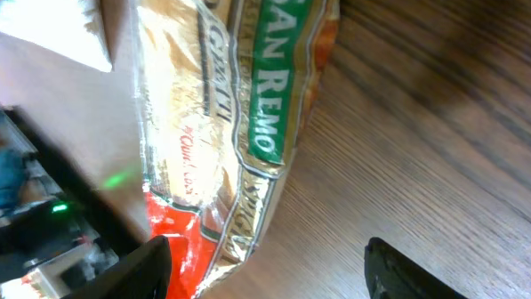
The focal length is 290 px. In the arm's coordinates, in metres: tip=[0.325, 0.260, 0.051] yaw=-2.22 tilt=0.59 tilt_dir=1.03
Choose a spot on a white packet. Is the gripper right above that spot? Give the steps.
White packet: pixel (49, 16)
Spot straight below the gripper: (335, 170)
Error right in the picture ≈ -0.189 m
Error up in the picture ≈ 0.062 m
Picture right, in the arm's axes = (cos(yaw), sin(yaw)) = (cos(-2.22), sin(-2.22)) = (-0.605, -0.797)
Picture up, in the arm's axes = (-sin(yaw), cos(yaw)) = (0.797, -0.605)
Move = error right * picture right + error up * picture up = -0.189 * (-0.605, -0.797) + 0.062 * (0.797, -0.605) = (0.164, 0.113) m
New position = tip + move = (0.325, 0.260) + (0.164, 0.113) = (0.489, 0.373) m
Distance to move = sqrt(0.164^2 + 0.113^2) = 0.199 m
Lined up (within 0.02 m)? 0.199 >= 0.02, so no
